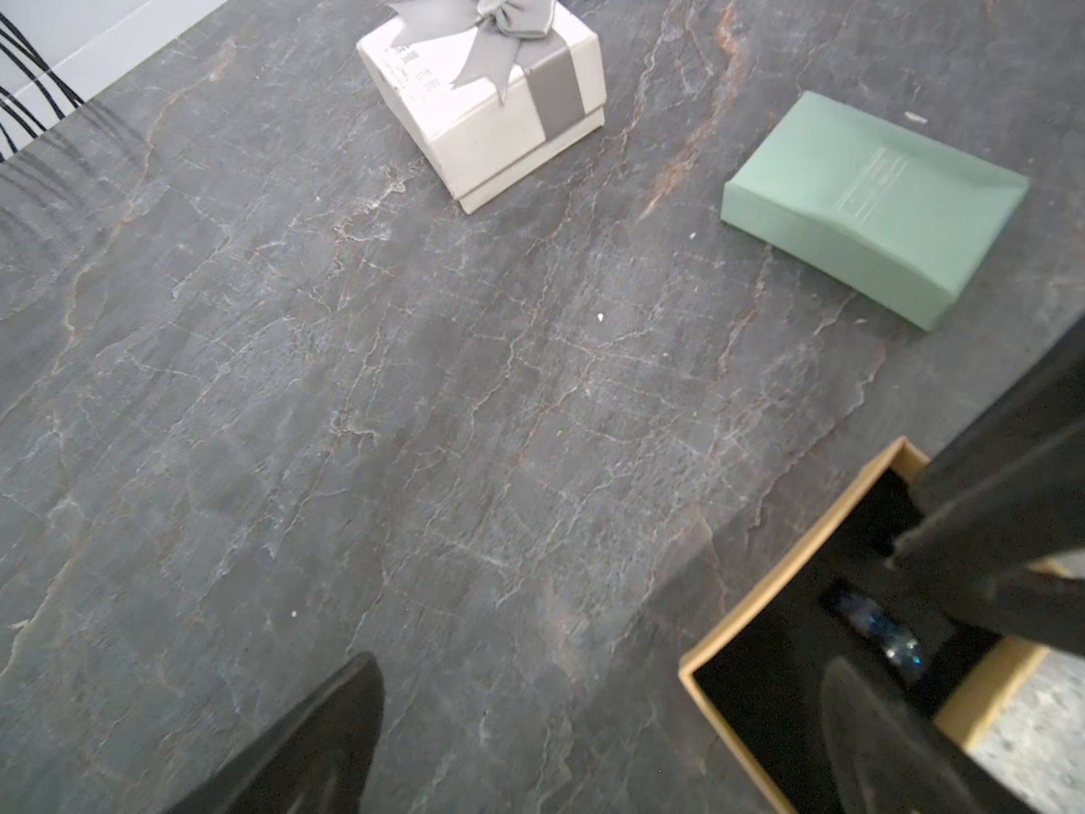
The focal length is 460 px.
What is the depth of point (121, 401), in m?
0.189
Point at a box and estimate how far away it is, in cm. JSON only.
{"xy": [869, 199], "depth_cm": 15.1}
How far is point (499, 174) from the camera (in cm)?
19.0
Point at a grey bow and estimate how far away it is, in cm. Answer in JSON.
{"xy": [494, 52], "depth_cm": 17.3}
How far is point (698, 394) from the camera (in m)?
0.153
